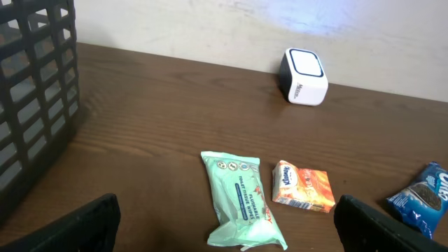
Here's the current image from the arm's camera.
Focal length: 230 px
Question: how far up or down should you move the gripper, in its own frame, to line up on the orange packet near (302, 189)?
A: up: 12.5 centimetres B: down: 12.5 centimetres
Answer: B

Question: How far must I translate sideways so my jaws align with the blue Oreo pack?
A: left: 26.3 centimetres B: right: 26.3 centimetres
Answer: B

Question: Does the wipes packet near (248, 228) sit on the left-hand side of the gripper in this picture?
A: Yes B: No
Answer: B

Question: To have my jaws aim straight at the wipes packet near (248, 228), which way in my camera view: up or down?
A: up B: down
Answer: B

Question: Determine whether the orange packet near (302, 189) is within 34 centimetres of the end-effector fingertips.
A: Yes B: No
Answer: A

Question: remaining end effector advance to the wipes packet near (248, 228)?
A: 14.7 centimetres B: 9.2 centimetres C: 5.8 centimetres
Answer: B

